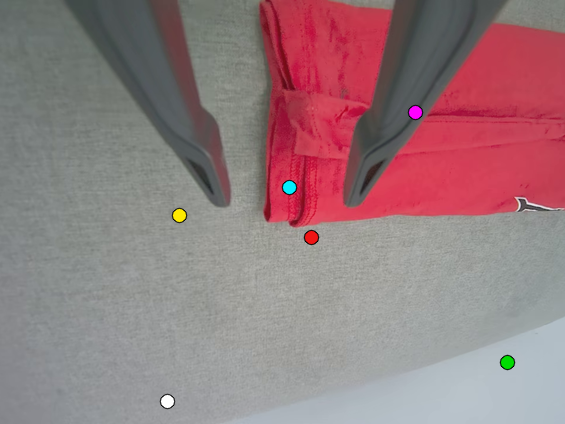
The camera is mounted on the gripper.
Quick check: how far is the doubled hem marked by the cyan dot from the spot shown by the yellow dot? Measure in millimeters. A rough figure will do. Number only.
70
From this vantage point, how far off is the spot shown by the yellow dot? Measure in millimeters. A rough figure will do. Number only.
180
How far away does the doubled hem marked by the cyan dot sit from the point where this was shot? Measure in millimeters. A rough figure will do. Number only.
180
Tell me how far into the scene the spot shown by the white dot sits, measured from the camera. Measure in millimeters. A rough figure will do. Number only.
272
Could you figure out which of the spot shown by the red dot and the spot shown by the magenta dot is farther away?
spot shown by the red dot
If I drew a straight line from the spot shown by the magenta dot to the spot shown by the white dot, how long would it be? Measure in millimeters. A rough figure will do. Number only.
323
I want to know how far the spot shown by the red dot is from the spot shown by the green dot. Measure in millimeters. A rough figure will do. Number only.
717
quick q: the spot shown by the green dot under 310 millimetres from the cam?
no
